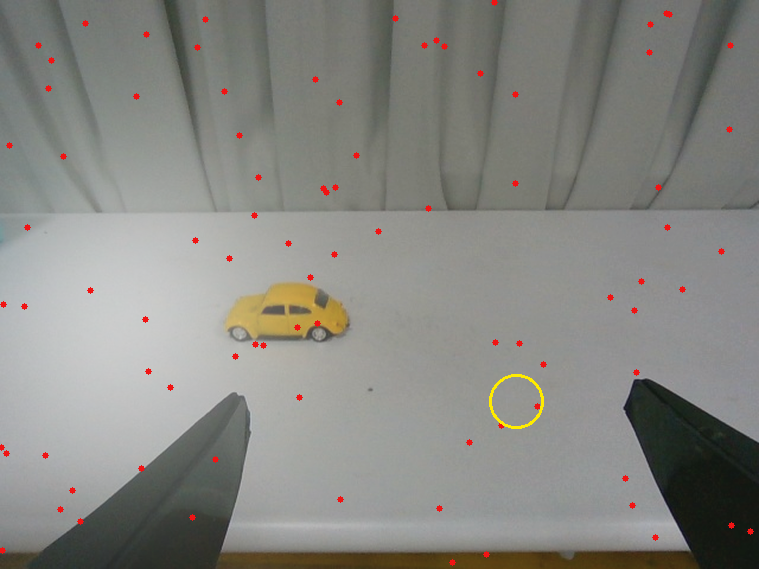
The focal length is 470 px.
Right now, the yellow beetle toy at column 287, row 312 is 0.356 metres from the gripper tips.
